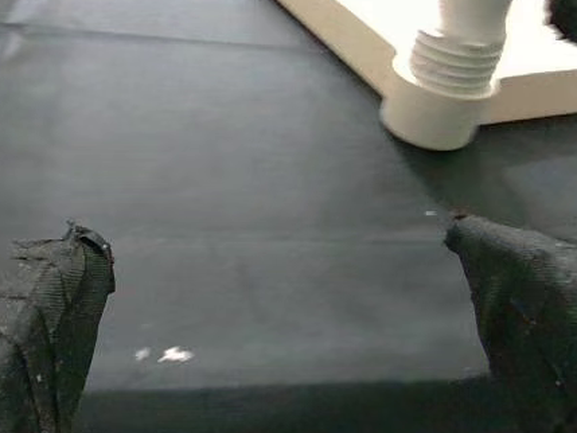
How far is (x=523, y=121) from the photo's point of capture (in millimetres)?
353

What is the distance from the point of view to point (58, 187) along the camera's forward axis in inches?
9.02

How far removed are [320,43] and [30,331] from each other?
1.228 feet

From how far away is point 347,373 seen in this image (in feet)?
0.615

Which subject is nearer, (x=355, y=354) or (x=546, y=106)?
(x=355, y=354)

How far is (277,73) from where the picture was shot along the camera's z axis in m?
0.353

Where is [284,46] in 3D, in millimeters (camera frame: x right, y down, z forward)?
(-3, -123, 388)

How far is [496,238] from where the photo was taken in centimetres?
9.4

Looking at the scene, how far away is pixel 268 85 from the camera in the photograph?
0.337 meters

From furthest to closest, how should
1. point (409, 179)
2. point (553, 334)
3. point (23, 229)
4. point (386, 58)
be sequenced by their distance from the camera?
point (386, 58), point (409, 179), point (23, 229), point (553, 334)

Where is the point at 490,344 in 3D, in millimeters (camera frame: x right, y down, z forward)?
(33, 21, 92)

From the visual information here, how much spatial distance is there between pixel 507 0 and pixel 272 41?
0.575 ft

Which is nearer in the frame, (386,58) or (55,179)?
(55,179)

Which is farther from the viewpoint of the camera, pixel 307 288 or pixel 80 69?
pixel 80 69

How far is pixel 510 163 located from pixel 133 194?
0.680 ft

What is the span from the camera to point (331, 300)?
0.686 feet

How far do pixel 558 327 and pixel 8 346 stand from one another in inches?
2.80

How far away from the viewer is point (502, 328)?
0.291 feet

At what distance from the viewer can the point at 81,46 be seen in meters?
0.334

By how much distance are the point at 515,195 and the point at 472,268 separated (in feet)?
0.676

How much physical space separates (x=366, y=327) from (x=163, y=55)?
9.02 inches

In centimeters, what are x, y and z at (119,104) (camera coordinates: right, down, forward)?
(-9.3, -6.2, 29.0)

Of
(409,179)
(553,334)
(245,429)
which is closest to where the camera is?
(553,334)
